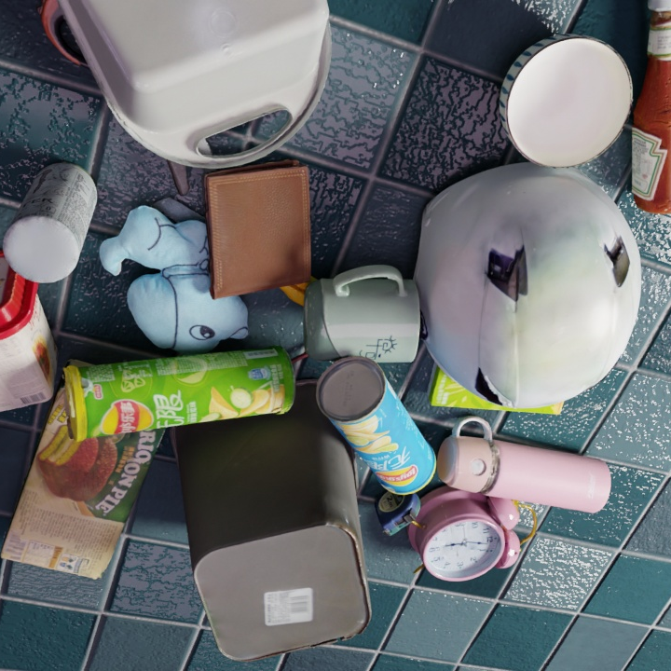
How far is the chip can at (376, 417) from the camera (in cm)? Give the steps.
Edge pixels: (334, 362), (416, 492)
Actual span parallel to the image plane ≈ 15.9 cm
Apparent span = √((416 - 334)² + (492 - 362)²) = 154 px
Focal length ≈ 860 px
Depth = focal length · actual span / apparent span = 860 · 15.9 / 154 = 88.8 cm
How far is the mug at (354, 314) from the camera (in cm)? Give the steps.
Edge pixels: (304, 314), (420, 314)
Actual span parallel to the image plane ≈ 11.3 cm
Apparent span = 420 - 304 = 116 px
Depth = focal length · actual span / apparent span = 860 · 11.3 / 116 = 83.8 cm
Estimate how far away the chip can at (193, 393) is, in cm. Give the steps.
Edge pixels: (67, 403), (295, 381)
Actual span parallel to the image plane ≈ 22.4 cm
Apparent span = √((295 - 67)² + (403 - 381)²) = 229 px
Depth = focal length · actual span / apparent span = 860 · 22.4 / 229 = 84.1 cm
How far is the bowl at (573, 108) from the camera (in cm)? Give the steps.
Edge pixels: (499, 101), (632, 101)
Actual span parallel to the image plane ≈ 12.2 cm
Apparent span = 632 - 499 = 133 px
Depth = focal length · actual span / apparent span = 860 · 12.2 / 133 = 78.9 cm
